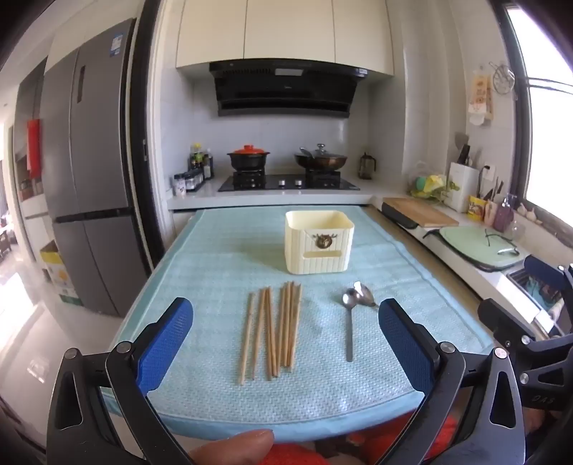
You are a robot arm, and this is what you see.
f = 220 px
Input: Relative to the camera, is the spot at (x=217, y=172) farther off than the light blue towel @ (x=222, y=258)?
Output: yes
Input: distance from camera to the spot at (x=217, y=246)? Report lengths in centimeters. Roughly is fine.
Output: about 67cm
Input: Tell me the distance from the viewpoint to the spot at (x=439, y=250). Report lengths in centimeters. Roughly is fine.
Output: about 57cm
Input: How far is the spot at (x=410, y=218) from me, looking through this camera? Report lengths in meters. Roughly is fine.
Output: about 0.74m
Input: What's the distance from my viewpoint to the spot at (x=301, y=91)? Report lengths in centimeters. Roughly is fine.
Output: about 115cm
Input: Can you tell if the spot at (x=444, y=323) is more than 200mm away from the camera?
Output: yes
